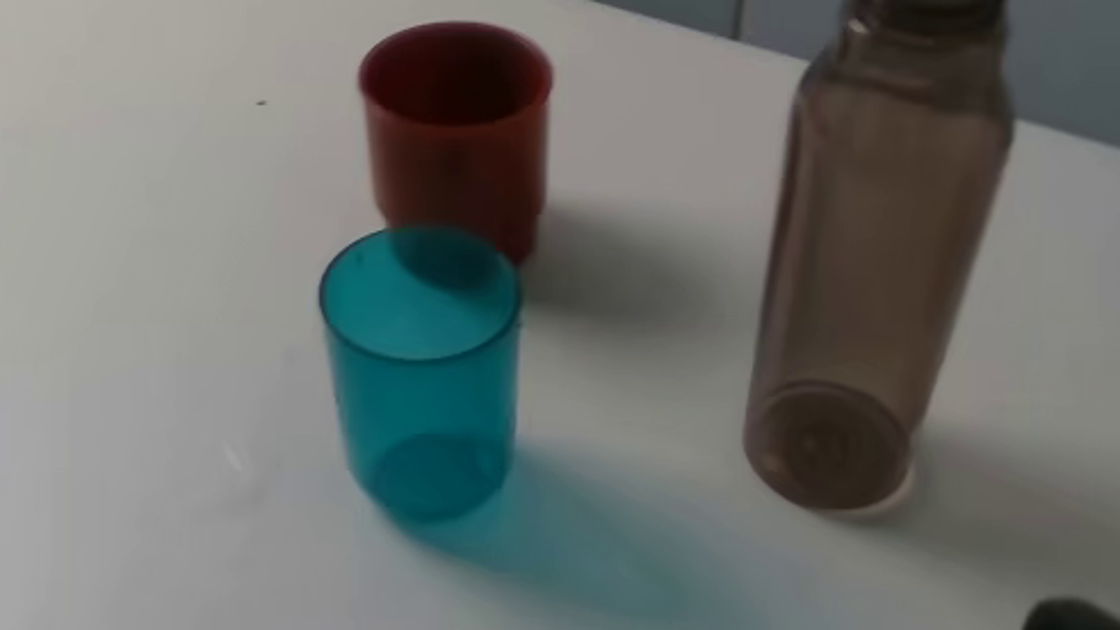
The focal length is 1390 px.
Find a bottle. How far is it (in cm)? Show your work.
Position in the image: (902, 128)
Edges: (783, 184), (977, 245)
Size in the image = sqrt((977 - 783)^2 + (245 - 184)^2) = 203 px
Actual size: about 5.2 cm
Distance = focal length * actual size / size in the image = 1390 * 5.2 / 203 = 35.6 cm
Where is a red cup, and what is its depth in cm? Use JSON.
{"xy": [455, 92], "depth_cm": 53.3}
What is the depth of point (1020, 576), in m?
0.43
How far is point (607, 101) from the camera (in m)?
0.62
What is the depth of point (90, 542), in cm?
44.4
